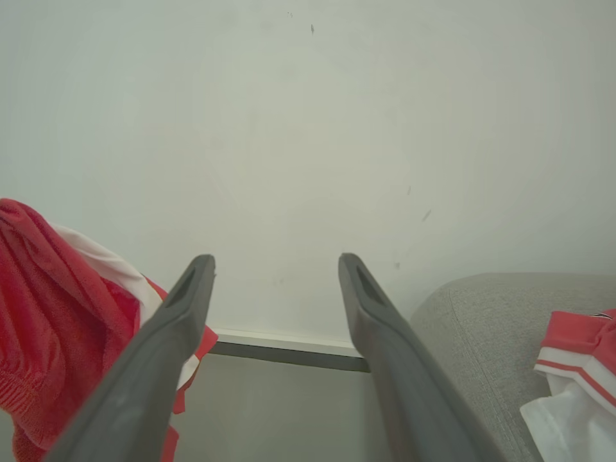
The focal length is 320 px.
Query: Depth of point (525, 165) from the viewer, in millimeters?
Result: 440 millimeters.
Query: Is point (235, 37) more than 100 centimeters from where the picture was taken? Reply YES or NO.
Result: NO.
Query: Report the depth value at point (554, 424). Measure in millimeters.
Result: 183 millimeters.
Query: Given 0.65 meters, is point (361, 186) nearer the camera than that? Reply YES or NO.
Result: YES.
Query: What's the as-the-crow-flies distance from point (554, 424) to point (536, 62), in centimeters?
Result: 40.2 centimeters.
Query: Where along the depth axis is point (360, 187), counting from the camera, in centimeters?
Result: 47.8 centimeters.
